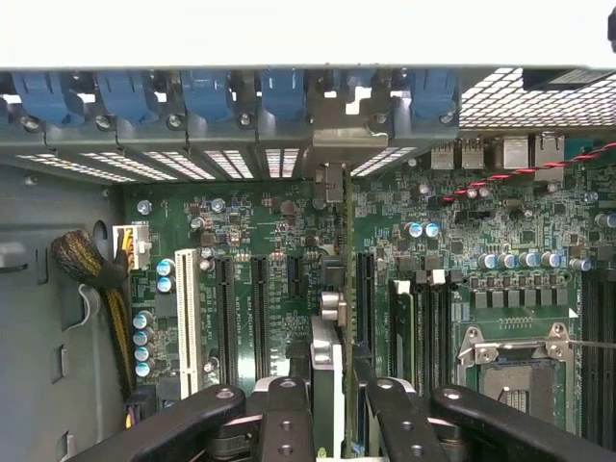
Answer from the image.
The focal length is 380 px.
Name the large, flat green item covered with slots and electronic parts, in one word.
Motherboard
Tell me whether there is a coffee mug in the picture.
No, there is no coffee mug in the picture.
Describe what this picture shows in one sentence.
A black gripper is holding a card upright over the inside of an open computer case, with a row of blue latches along the top.
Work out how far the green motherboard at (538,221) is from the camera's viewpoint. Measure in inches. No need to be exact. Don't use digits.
Nine inches.
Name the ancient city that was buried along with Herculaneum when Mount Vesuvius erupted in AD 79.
The city was Pompeii.
